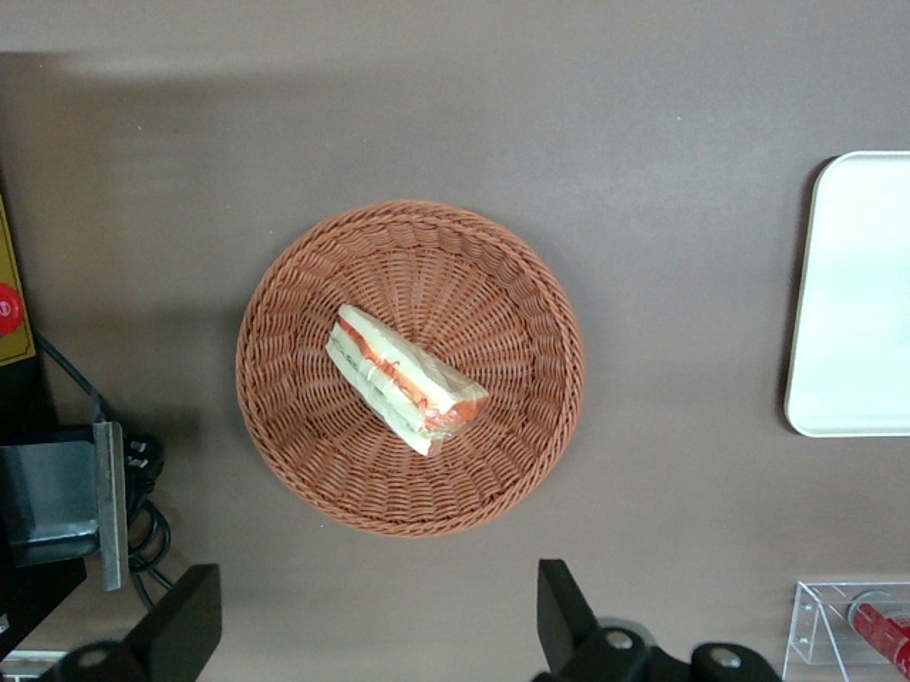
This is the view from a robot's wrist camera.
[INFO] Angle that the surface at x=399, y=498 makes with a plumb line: 37 degrees
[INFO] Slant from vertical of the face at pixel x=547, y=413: 30 degrees
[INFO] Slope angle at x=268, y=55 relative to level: 0 degrees
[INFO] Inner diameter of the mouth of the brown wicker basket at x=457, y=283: 27 centimeters
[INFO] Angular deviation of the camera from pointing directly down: 11 degrees
